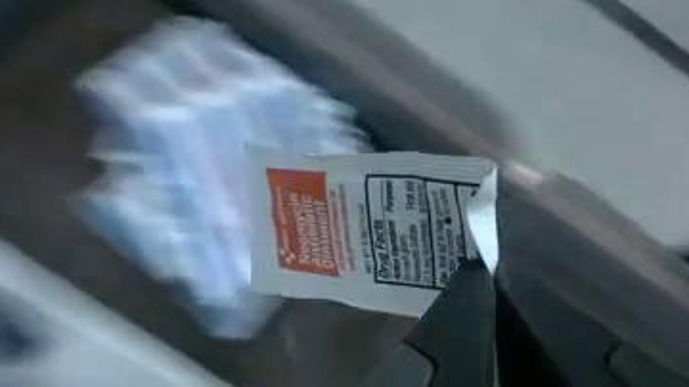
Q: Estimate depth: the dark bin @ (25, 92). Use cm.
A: 28.7 centimeters
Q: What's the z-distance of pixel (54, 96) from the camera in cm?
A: 28.9 centimeters
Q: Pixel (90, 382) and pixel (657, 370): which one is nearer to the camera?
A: pixel (657, 370)
